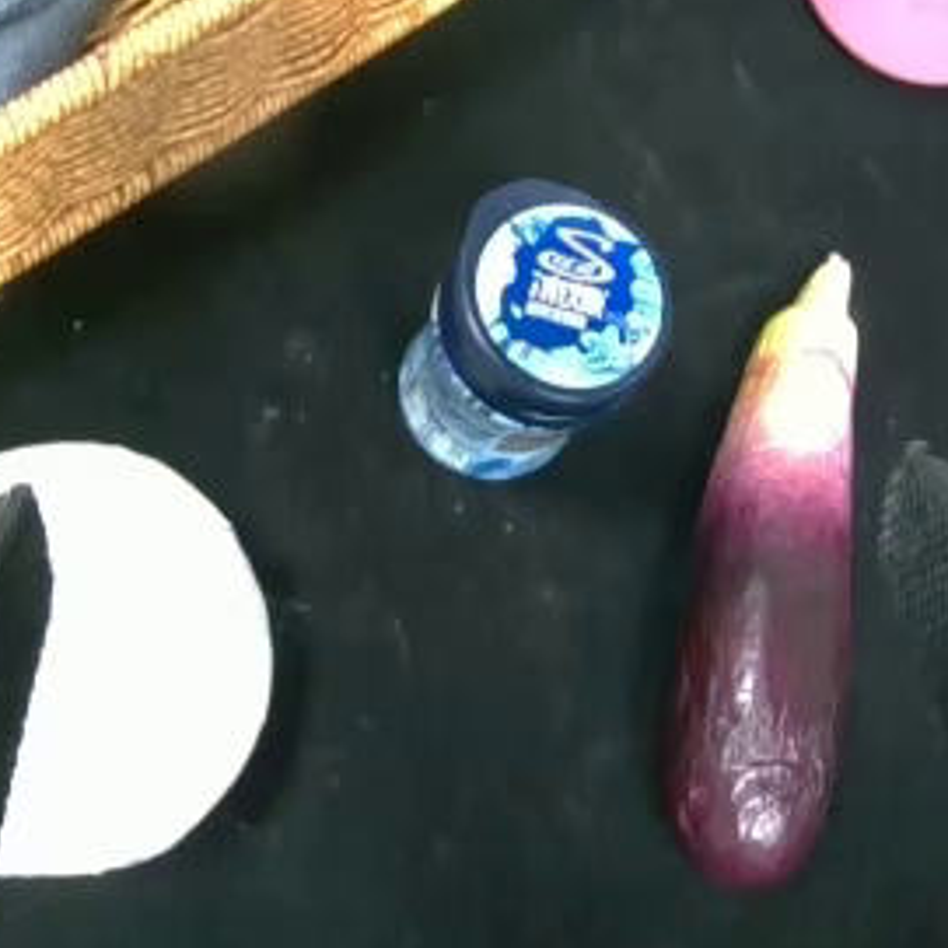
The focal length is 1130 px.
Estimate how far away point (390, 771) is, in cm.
29.0
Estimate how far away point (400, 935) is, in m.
0.28
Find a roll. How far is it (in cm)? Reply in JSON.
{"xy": [99, 655], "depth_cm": 26.6}
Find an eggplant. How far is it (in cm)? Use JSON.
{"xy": [764, 599], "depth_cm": 26.9}
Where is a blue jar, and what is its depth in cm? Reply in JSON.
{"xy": [536, 323], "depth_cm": 22.6}
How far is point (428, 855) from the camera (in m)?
0.29
